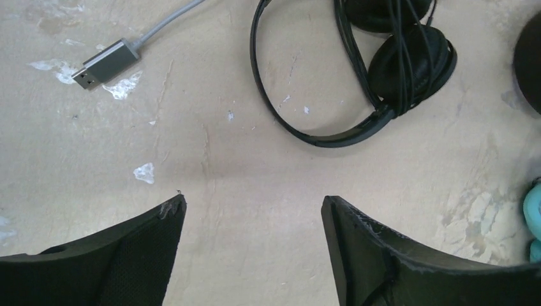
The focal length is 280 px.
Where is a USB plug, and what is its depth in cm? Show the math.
Pixel: (115, 58)
Opposite edges: (77, 83), (133, 48)
Size in pixels = sqrt((133 - 77)^2 + (83 - 48)^2) = 66 px
Real size: about 4.8 cm
Depth = focal length * real size / size in pixels = 280 * 4.8 / 66 = 20.4 cm
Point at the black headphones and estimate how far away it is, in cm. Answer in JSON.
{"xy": [414, 60], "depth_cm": 21.7}
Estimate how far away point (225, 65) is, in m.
0.236
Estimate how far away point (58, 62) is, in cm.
20.2
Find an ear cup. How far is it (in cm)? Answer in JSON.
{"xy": [374, 18], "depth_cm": 24.0}
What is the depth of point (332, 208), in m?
0.152
